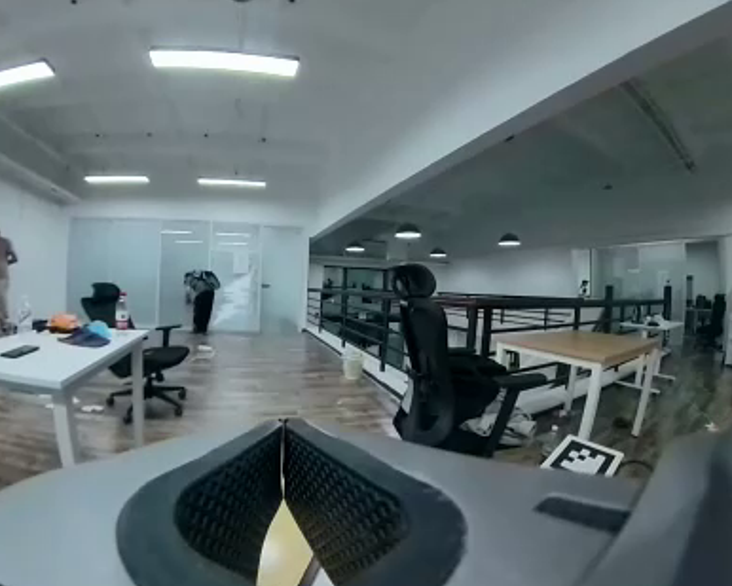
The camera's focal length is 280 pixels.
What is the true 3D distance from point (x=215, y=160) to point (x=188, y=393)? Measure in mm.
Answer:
It comes to 4732 mm.
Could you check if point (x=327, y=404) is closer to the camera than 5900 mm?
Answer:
yep
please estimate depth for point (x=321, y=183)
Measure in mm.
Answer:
Maybe 5600 mm.
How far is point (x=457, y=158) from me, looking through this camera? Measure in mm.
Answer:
2350 mm, roughly.
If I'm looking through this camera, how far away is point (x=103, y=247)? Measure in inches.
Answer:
It's 160.8 in away.
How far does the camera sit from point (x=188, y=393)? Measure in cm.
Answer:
Close to 223.8 cm.
